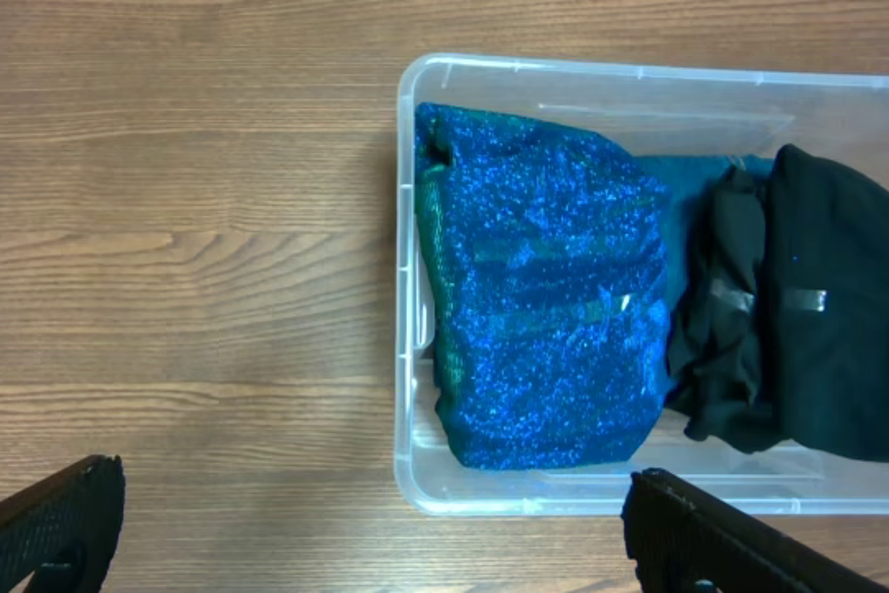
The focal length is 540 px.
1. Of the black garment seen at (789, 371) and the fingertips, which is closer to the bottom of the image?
The fingertips.
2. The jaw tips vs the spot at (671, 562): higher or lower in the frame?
Higher.
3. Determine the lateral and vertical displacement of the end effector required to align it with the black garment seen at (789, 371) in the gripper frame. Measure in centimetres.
right: 26.2 / down: 11.8
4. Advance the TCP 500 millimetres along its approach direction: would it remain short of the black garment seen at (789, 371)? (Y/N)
N.
